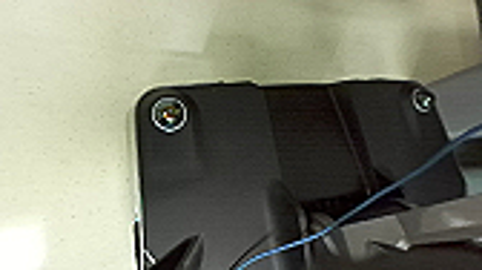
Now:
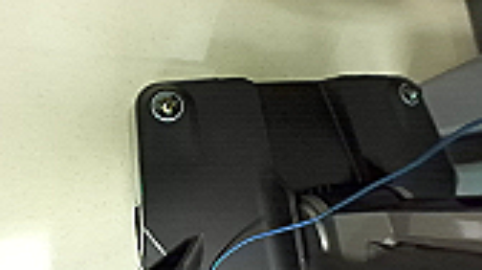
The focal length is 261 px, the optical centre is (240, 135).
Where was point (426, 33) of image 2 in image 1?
[433, 30]
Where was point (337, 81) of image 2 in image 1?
[346, 84]
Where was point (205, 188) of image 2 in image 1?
[209, 203]
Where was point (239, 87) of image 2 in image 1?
[245, 93]
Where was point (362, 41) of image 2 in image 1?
[369, 38]
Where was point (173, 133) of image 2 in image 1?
[175, 144]
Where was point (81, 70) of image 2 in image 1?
[74, 66]
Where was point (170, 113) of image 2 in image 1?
[172, 122]
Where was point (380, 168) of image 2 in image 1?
[389, 178]
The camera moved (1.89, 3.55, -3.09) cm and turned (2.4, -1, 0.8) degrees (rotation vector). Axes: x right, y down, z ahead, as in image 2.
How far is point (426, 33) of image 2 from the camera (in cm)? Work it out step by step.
Match in image 1: (433, 30)
Lens distortion: small
With the camera's turn undone = (433, 30) rotated by (-2.4, 1, -0.8) degrees = (436, 39)
Parallax in x = 436 - 426 = 10 px
Pixels from centre = 436 - 240 = 196 px
Depth = (focal length * move right - pixels from centre * move ahead) / parallax = (261 * 1.89 - 196 * (-3.09)) / 10 = (493.29 - (-605.64)) / 10 = 1098.93 / 10 = 109.9 cm
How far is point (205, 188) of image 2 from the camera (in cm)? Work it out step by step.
Match in image 1: (209, 203)
Lens distortion: small
With the camera's turn undone = (209, 203) rotated by (-2.4, 1, -0.8) degrees = (214, 215)
Parallax in y = 215 - 188 = 27 px
Pixels from centre = 215 - 135 = 80 px
Depth = (focal length * move down - pixels from centre * move ahead) / parallax = (261 * 3.55 - 80 * (-3.09)) / 27 = (926.55 - (-247.2)) / 27 = 1173.75 / 27 = 43.5 cm
